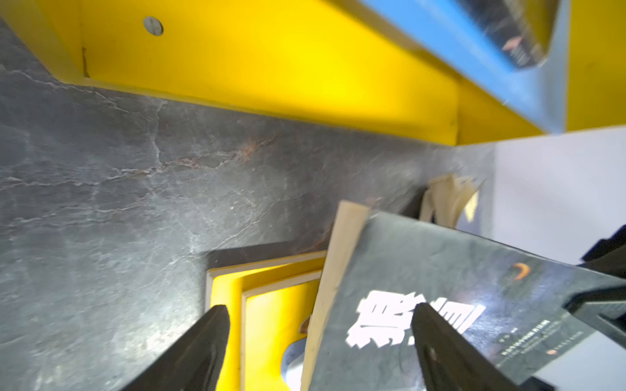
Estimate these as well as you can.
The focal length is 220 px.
**Question:** How long would a straight line from the point at (361, 113) to the point at (232, 25) be?
[A] 14.8 cm
[B] 8.1 cm
**Answer:** [A]

**Question:** Which is at a greater distance from the camera, the point at (232, 25) or the point at (361, 113)?
[A] the point at (232, 25)
[B] the point at (361, 113)
**Answer:** [B]

**Question:** Tell me the distance from the viewpoint to the point at (557, 331).
[A] 83.1 cm
[B] 8.3 cm
[C] 17.8 cm
[D] 38.5 cm
**Answer:** [C]

**Question:** Estimate the distance between the camera and the point at (506, 160).
[A] 59.4 cm
[B] 13.2 cm
[C] 125.9 cm
[D] 28.0 cm
**Answer:** [A]

